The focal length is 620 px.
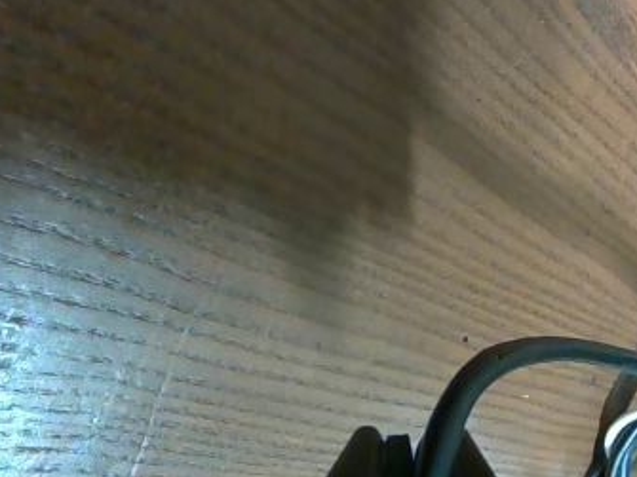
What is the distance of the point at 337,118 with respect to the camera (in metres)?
0.10

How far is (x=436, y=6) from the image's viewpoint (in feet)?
0.33

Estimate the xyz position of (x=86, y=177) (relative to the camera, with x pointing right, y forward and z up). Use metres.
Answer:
(-0.032, 0.092, 0.008)

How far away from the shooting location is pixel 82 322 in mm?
102

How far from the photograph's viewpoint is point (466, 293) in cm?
13.8

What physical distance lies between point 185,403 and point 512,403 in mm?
93

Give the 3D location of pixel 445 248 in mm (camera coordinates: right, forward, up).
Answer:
(27, 128, -2)

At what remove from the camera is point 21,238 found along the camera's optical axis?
92mm

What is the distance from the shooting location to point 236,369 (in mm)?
120

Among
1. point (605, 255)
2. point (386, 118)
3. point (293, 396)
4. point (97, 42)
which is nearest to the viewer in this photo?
point (97, 42)

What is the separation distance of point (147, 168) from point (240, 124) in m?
0.01

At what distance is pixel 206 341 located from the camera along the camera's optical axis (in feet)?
0.37

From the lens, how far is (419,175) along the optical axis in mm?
116

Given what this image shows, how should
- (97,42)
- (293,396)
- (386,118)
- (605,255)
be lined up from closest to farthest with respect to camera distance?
(97,42) → (386,118) → (293,396) → (605,255)

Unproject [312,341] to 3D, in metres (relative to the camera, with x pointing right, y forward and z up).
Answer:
(-0.001, 0.125, -0.020)

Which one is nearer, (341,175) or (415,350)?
(341,175)

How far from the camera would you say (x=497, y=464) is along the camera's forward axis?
0.18m

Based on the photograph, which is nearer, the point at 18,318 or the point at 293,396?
the point at 18,318

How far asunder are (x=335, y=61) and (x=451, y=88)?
0.94 inches

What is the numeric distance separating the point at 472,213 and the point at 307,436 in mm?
61

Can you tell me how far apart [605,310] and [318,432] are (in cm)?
9.0

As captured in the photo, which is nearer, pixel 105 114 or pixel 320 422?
pixel 105 114
